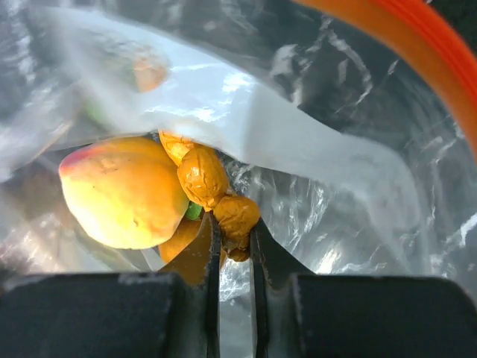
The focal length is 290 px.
To grasp the peach-orange round plastic fruit seen at (201, 171), what opening width is needed (mm)? Digits only.
Answer: 26
How far away from the viewer does the peach-orange round plastic fruit seen at (201, 171) sit (mm)? Digits only.
Answer: 127
